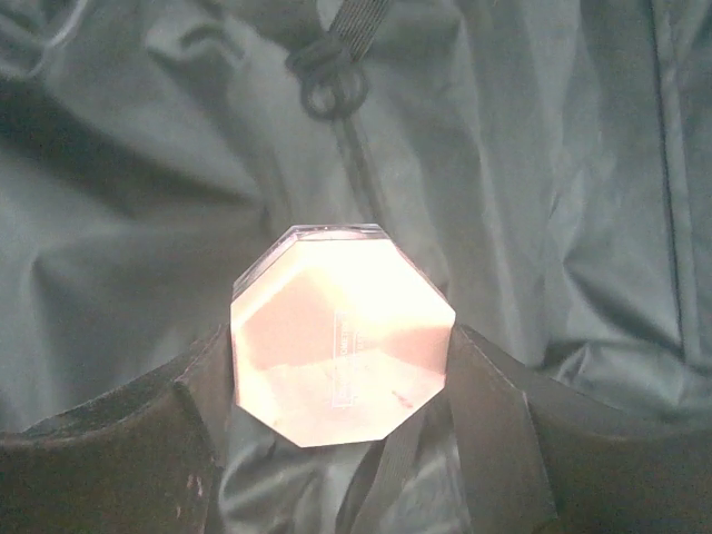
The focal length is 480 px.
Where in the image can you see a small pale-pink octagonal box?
(342, 335)

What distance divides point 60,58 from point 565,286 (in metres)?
0.308

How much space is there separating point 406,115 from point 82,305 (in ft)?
0.619

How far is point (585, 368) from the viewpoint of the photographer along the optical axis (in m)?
0.329

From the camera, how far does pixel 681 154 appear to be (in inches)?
10.48

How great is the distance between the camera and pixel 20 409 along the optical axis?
0.197 m

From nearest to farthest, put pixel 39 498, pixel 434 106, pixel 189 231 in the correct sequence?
1. pixel 39 498
2. pixel 189 231
3. pixel 434 106

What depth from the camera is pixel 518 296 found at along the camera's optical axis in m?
0.304

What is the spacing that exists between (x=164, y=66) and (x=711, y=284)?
0.315 m

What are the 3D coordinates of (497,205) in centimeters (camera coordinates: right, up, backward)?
(8.4, 3.6, -28.5)

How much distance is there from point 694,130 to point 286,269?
0.252 m

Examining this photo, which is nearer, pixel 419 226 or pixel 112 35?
pixel 112 35

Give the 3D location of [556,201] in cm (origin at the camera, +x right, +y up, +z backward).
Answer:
(12.3, 4.0, -29.6)

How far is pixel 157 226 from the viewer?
21.1 centimetres

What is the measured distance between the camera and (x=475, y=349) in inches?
4.04

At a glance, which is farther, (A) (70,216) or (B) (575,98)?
(B) (575,98)

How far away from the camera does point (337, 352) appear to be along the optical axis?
126 millimetres

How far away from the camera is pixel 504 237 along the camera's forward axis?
0.291 meters
